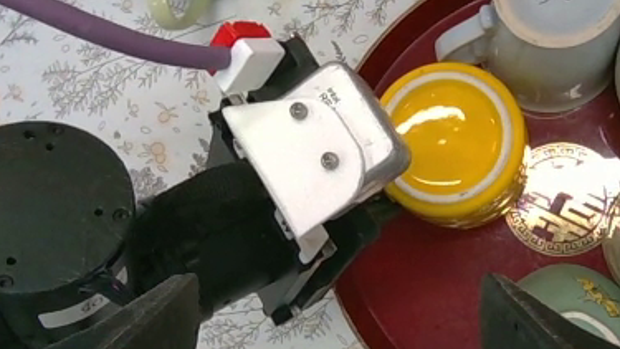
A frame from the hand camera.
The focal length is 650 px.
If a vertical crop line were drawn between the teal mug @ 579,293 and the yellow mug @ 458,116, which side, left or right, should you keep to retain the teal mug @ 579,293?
Right
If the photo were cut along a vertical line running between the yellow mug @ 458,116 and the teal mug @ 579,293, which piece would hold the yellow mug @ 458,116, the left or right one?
Left
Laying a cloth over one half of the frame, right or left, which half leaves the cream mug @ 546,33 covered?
Right
